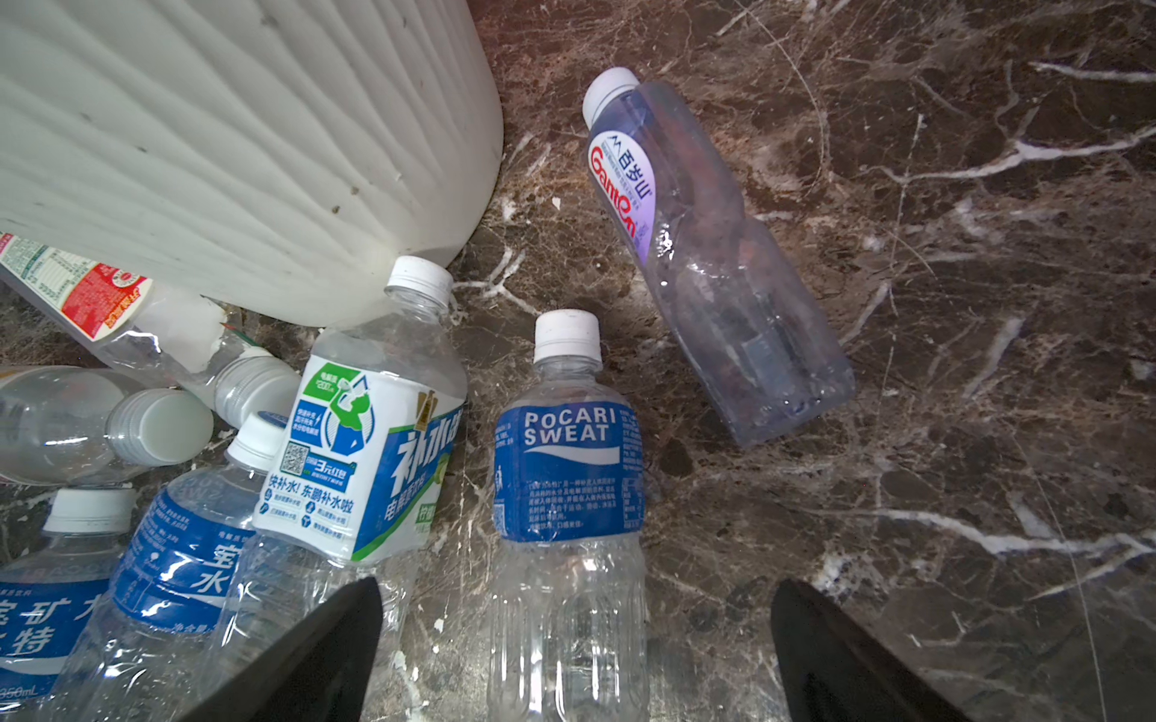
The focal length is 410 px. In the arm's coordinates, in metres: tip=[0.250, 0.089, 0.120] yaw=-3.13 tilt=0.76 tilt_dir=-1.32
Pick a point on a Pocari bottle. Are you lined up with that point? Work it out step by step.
Pocari bottle: at (568, 588)
Spot straight below the gripper: (601, 564)
Gap right in the picture ~ -0.012 m
Gap up in the picture ~ -0.007 m
Picture right, in the arm's axes = (cos(yaw), sin(yaw)) = (cos(-3.13), sin(-3.13)) = (-1.000, -0.012)
Picture up, in the arm's axes = (-sin(yaw), cos(yaw)) = (0.012, -1.000)
Move = gap right * picture right + gap up * picture up = -0.012 * (-1.000, -0.012) + (-0.007) * (0.012, -1.000) = (0.012, 0.007) m
Target = tip + move = (0.250, 0.089) + (0.012, 0.007) = (0.262, 0.096) m
Distance to move = sqrt(0.012**2 + 0.007**2) = 0.014 m
Lined up (within 0.02 m)? 0.014 < 0.02, so yes
